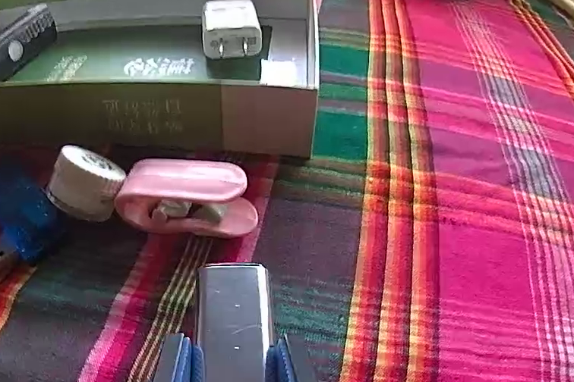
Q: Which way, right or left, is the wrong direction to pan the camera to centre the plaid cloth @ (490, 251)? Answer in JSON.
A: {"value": "left"}
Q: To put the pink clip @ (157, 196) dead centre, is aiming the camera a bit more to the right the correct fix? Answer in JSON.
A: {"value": "no"}
